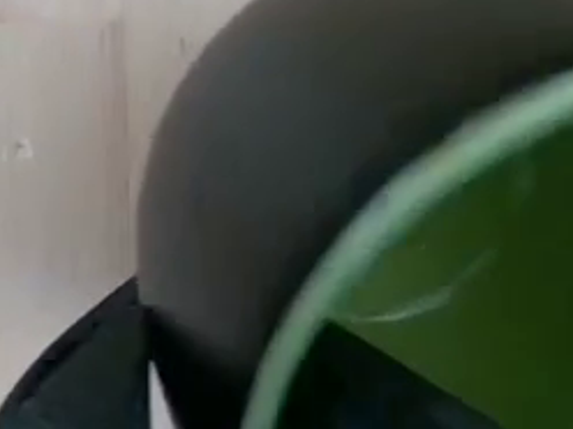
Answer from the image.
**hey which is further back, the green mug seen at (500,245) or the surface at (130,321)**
the green mug seen at (500,245)

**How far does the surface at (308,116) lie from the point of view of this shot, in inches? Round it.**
approx. 3 inches

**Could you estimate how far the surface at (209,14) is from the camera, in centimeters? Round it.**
approx. 17 centimeters

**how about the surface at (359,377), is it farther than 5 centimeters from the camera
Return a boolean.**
true

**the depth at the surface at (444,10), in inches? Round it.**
approx. 4 inches

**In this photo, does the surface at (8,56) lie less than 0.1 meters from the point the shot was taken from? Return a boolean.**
false

